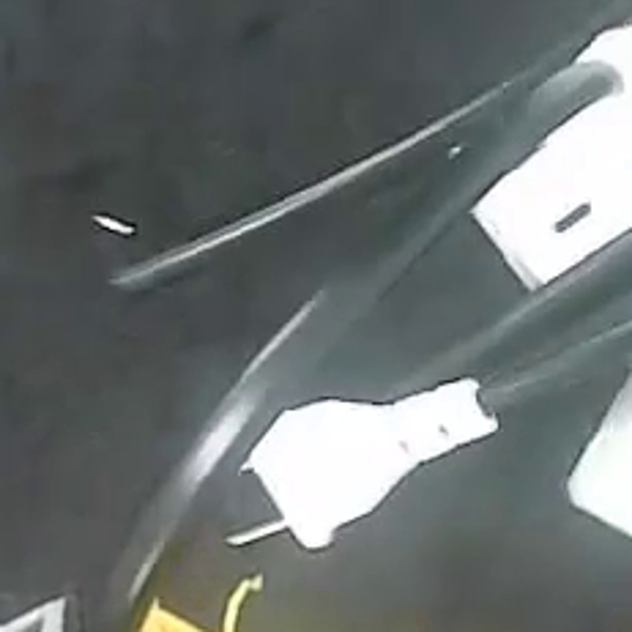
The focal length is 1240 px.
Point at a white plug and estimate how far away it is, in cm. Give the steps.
Position in the image: (357, 463)
Edge pixels: (272, 501), (444, 384)
Span in the image = √((444 − 272)² + (501 − 384)²) = 208 px
Real span ≈ 3.5 cm
Distance = focal length × real span ÷ span in the image = 1240 × 3.5 ÷ 208 = 20.9 cm
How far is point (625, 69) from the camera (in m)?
0.18
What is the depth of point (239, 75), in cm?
20.9
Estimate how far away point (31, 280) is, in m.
0.22
